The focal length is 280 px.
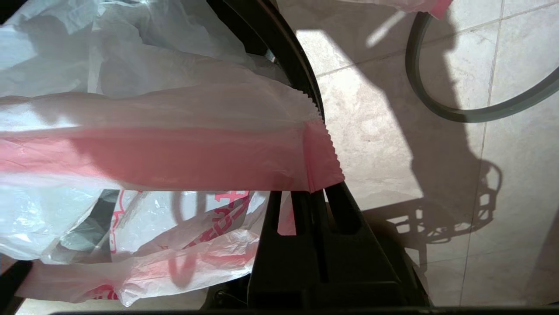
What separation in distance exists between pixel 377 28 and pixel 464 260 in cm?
67.9

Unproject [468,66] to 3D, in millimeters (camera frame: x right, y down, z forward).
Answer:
(281, -133, 406)

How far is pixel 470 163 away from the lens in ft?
1.718

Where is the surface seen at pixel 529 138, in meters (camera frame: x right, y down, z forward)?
(0.444, -0.032, 0.485)

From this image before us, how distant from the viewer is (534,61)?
1.309 ft

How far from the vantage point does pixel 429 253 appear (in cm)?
71.6

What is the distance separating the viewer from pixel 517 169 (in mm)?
532

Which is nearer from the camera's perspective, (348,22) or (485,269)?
(348,22)

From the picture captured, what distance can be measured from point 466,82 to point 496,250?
527 millimetres

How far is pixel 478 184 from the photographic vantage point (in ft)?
1.835

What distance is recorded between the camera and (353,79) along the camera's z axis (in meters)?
0.424

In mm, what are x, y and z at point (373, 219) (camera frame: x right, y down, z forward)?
(216, 142, 634)

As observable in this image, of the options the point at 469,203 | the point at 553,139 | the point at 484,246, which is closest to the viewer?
the point at 553,139

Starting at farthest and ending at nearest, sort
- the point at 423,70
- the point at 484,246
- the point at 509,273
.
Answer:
the point at 509,273 → the point at 484,246 → the point at 423,70

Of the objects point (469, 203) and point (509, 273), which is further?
point (509, 273)

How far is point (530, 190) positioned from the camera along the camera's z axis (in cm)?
56.6

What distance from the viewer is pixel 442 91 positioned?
0.432 meters

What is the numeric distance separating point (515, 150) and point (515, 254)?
15.06 inches

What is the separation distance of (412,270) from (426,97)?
39.4 cm

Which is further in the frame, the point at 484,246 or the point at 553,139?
the point at 484,246

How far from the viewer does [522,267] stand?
2.455 feet

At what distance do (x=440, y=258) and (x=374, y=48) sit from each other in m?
0.610

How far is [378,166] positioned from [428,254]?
1.176ft
